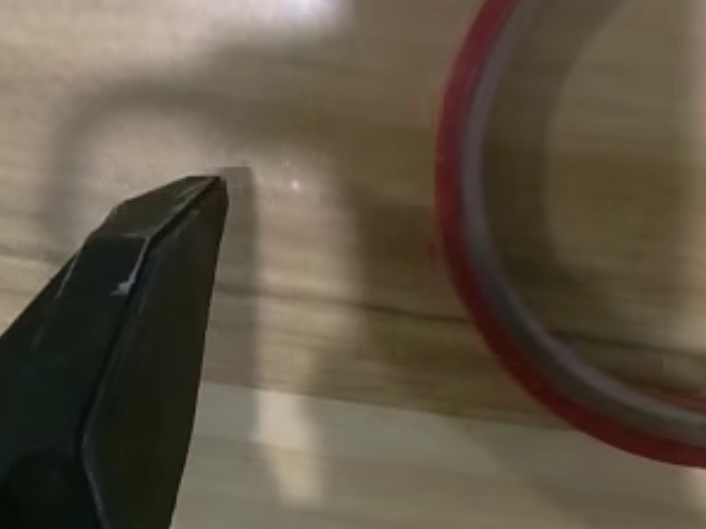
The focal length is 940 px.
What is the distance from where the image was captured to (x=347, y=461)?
0.495 ft

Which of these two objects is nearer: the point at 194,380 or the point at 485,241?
the point at 194,380

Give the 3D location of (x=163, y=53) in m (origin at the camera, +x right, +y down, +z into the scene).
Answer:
(-0.028, -0.031, 0.137)

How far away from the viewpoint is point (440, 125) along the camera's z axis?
0.139 meters

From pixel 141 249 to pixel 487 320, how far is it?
6.3 centimetres

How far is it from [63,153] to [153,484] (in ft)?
0.204

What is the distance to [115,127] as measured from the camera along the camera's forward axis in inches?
5.52

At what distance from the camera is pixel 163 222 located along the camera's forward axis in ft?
0.354

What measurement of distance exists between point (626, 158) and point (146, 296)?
0.078 metres

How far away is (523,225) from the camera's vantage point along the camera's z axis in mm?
144

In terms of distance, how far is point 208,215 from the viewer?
12.3 centimetres

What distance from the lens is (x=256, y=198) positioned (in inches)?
5.59

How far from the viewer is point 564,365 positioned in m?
0.148

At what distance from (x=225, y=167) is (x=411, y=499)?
0.059m

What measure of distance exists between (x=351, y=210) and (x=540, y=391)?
0.134 ft

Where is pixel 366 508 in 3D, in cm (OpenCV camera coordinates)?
(0.2, 3.8, 15.3)

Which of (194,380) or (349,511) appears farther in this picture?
(349,511)

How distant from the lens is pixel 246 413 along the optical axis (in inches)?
5.89

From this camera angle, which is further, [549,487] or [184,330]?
[549,487]

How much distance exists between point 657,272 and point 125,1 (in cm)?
8.9

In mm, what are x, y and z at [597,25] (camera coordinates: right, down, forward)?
(36, -35, 136)
